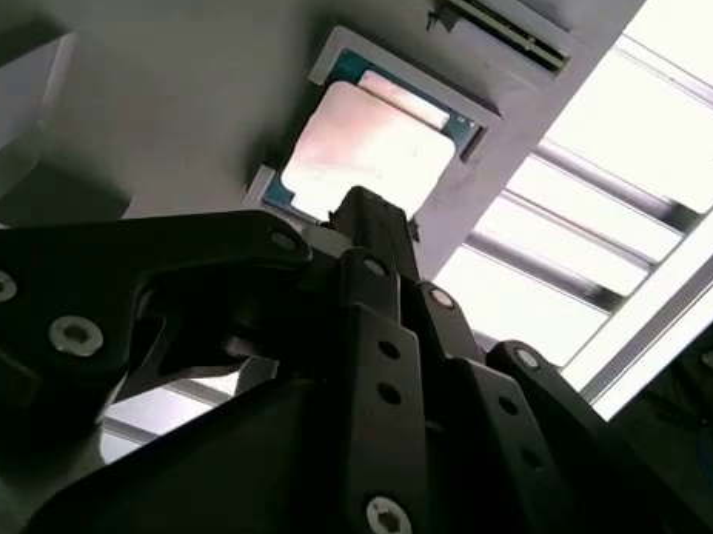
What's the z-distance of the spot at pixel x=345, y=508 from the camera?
2.5 in
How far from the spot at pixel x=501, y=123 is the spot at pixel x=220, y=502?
5.7 in
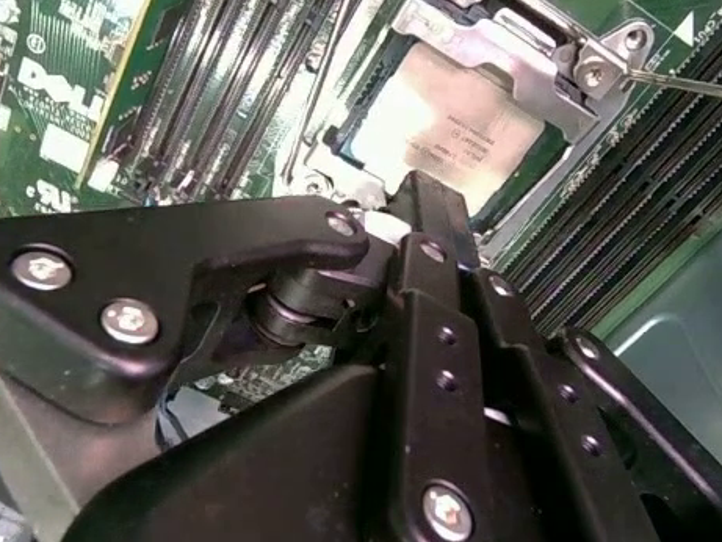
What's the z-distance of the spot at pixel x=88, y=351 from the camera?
2.7 in
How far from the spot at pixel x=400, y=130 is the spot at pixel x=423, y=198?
1.1 in
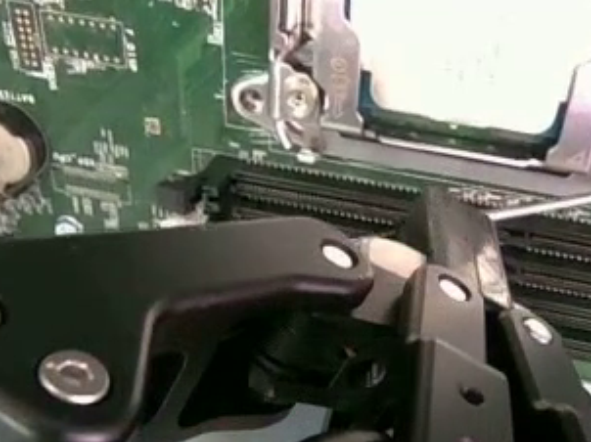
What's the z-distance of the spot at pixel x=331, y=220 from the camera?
7.5 in
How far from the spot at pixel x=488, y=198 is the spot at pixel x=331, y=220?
1.5 in
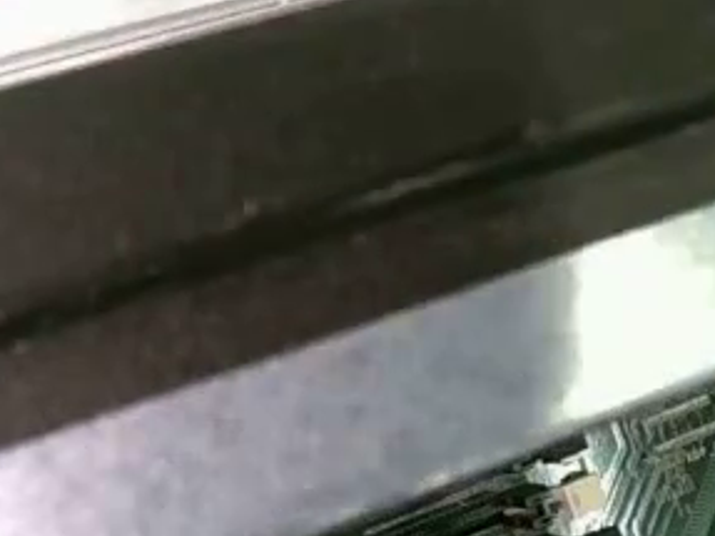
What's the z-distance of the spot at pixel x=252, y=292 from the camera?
1.4 in
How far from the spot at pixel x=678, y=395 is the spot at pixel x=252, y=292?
0.7 in
